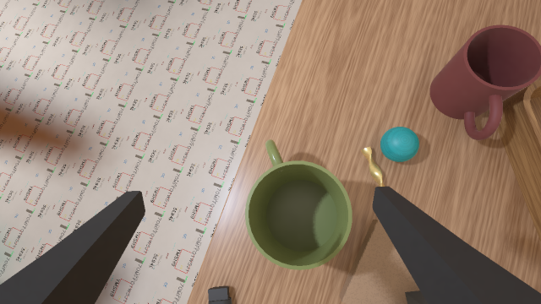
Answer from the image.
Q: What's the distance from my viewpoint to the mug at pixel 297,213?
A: 32.6 centimetres.
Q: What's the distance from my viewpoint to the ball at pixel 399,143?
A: 29.5 centimetres.
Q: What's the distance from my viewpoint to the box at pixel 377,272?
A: 28.2 centimetres.
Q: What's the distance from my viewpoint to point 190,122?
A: 115.6 centimetres.
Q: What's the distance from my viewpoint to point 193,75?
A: 120.6 centimetres.
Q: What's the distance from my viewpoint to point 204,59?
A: 121.7 centimetres.
